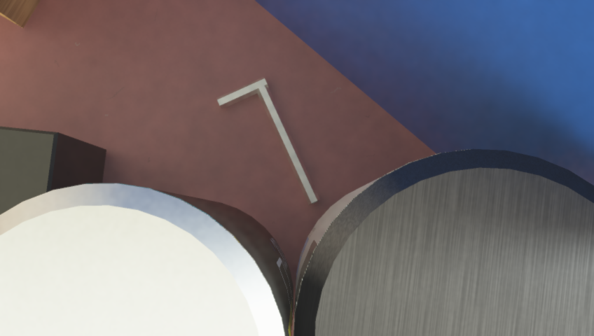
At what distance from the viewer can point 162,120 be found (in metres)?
0.243

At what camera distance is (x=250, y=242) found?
0.142m

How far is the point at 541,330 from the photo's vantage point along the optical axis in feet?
0.422

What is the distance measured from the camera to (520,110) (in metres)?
0.148

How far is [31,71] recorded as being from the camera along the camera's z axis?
24.4 cm

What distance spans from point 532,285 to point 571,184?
0.021m

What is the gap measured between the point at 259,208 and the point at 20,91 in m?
0.094

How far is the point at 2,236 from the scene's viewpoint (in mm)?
118

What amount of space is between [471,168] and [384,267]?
25 mm

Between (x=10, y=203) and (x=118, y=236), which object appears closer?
(x=118, y=236)

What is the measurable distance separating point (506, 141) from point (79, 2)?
158 mm

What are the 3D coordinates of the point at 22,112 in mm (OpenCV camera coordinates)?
(-97, -20, 243)

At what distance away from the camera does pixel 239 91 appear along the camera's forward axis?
0.786 ft

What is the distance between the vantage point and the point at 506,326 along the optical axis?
0.129m

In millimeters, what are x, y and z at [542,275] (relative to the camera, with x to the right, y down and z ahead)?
(46, 20, 130)

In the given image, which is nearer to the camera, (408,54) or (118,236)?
(118,236)

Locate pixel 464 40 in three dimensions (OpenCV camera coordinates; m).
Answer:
(0.034, -0.026, 0.138)

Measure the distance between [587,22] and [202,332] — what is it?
3.08 inches

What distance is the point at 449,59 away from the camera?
15.3cm

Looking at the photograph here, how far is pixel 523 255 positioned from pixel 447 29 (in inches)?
1.87

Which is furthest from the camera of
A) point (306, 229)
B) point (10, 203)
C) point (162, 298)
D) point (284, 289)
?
point (306, 229)

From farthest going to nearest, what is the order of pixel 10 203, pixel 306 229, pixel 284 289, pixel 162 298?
pixel 306 229, pixel 10 203, pixel 284 289, pixel 162 298
